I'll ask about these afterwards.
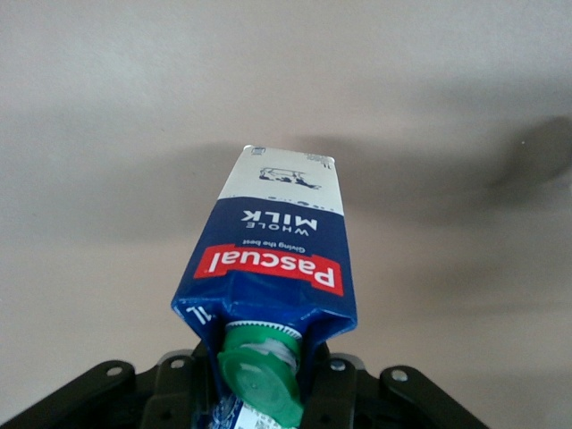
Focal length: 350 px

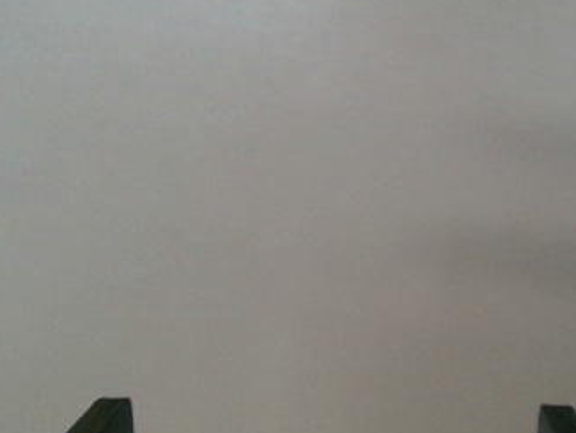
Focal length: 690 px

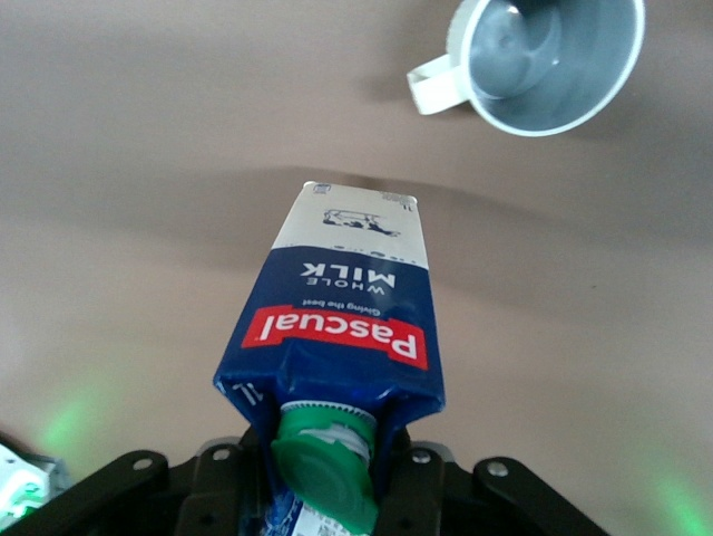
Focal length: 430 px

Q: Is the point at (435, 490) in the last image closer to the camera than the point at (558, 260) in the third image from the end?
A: yep
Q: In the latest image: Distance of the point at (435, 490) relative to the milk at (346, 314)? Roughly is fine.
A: roughly 6 cm
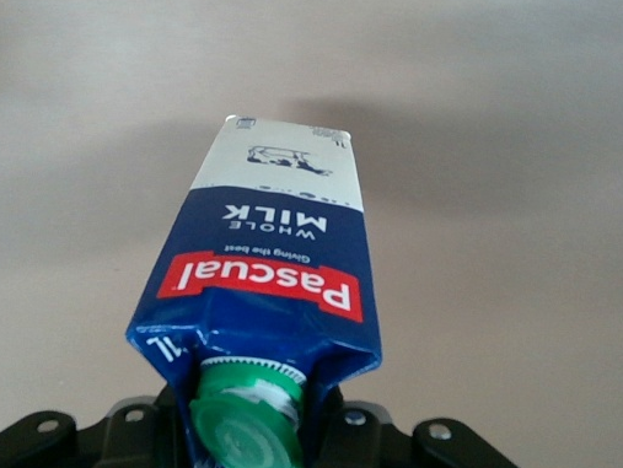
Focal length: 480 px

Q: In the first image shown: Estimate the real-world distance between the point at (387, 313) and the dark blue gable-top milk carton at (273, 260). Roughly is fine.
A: roughly 38 cm
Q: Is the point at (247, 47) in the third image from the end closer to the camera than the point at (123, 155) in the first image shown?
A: nope
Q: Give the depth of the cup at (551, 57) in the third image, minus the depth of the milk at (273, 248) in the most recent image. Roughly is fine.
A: 13 cm
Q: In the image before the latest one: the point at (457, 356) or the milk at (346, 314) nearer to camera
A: the milk at (346, 314)
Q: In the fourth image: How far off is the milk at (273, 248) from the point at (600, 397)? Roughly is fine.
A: roughly 51 cm
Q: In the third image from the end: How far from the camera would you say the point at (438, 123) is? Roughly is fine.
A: roughly 58 cm
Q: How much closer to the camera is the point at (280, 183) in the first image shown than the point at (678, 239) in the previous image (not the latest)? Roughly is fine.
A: 14 cm
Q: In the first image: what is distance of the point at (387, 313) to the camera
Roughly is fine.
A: roughly 47 cm
